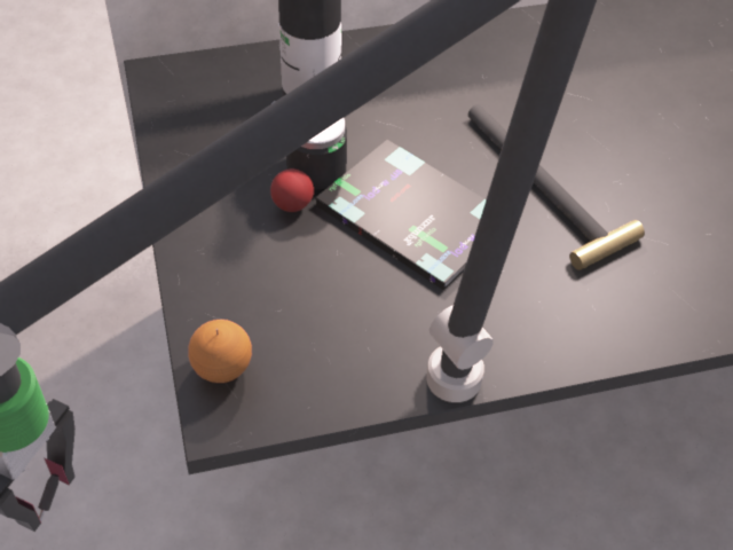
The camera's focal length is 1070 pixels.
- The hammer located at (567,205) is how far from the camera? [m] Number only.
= 1.48
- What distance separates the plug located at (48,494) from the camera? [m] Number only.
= 0.98
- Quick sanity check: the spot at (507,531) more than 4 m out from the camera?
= No
